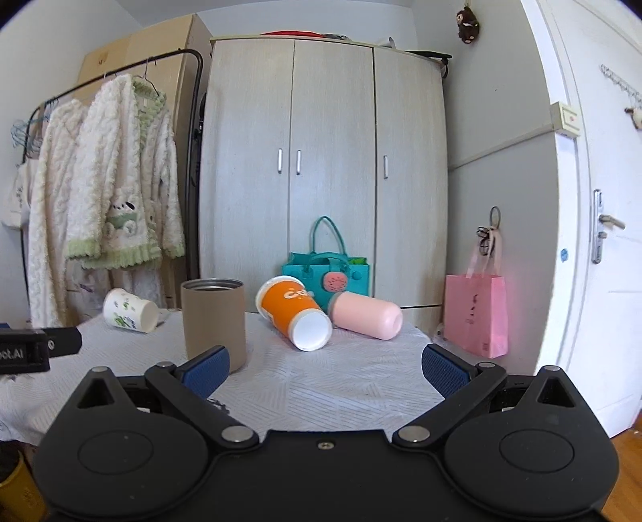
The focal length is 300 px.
What's the depth to the surface at (224, 160), in millimeters?
1053
is the surface at (295, 99) closer than 610 mm to the camera
True or false?
false
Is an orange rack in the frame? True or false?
false
Depth reading at the grey wardrobe near (325, 169), in millimeters? It may not be in the frame, in which case answer 'None'.
1126
Give the pixel coordinates of the teal bag. It may not be in the frame, in which case answer 'None'.
(327, 273)
Camera-to-pink bag range, in millimeters? It may not be in the frame, in which case answer 'None'.
908
Let me know the depth of the orange cup. Answer in millimeters. It may not be in the frame, in which case answer 'None'.
406
